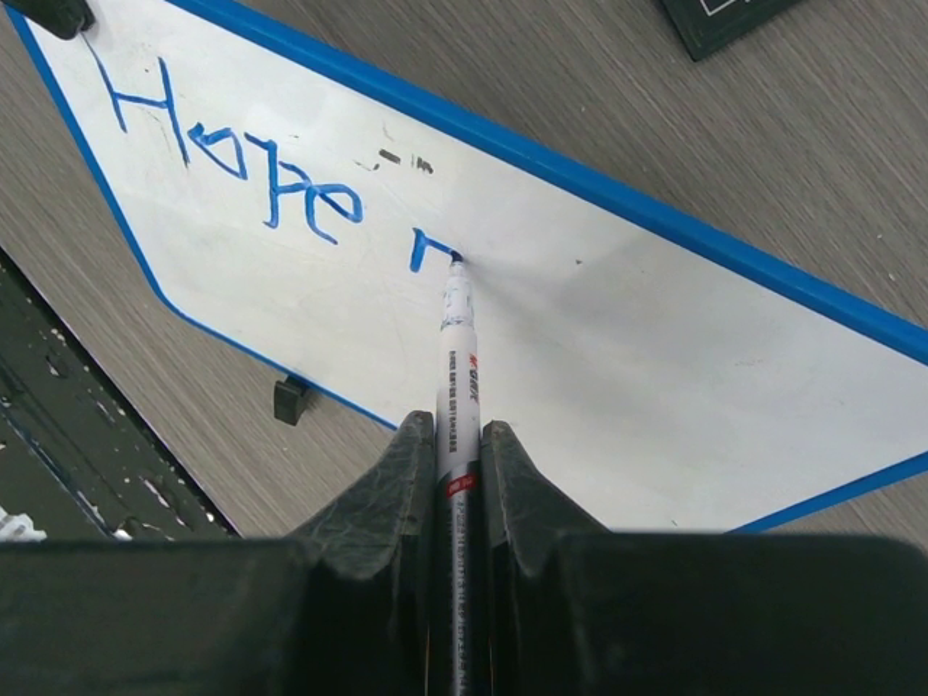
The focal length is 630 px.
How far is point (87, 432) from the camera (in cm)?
37.4
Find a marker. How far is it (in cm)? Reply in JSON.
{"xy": [457, 631], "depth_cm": 10.2}
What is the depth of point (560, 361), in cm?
21.1
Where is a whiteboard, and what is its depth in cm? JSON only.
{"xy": [718, 398], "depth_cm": 18.8}
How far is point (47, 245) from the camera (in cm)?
36.4
